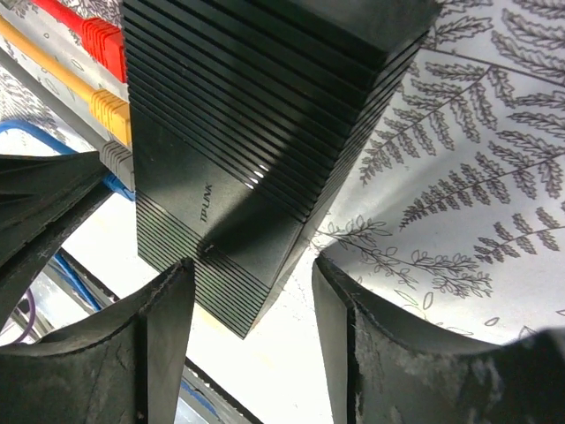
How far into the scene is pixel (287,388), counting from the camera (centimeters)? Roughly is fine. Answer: 25
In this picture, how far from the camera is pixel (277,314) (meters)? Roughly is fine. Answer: 0.20
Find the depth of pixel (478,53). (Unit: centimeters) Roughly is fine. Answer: 8
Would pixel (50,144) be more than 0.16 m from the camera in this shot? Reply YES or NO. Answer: YES
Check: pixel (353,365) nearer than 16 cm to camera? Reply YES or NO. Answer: YES
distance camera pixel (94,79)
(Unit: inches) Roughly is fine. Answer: 6
